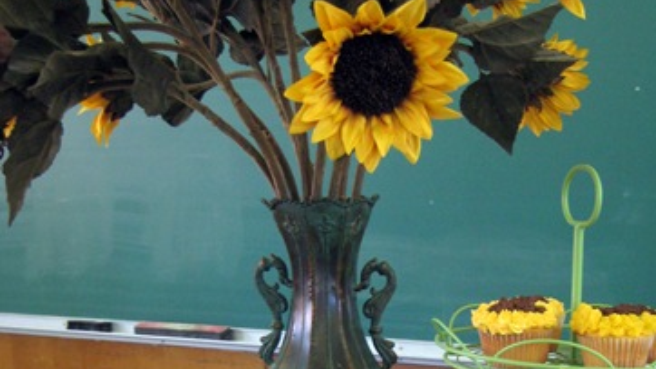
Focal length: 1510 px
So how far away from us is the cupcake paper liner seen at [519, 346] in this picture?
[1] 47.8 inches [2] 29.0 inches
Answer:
[1] 47.8 inches
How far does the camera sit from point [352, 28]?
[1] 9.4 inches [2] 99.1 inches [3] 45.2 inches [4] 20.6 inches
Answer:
[3] 45.2 inches
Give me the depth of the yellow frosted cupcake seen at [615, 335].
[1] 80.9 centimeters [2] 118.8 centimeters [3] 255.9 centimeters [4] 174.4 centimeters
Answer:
[2] 118.8 centimeters
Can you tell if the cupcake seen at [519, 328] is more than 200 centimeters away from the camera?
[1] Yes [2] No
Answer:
[2] No
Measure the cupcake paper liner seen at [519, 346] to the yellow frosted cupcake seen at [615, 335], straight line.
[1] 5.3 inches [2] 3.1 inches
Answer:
[2] 3.1 inches
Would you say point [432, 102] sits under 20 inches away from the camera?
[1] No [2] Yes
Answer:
[1] No
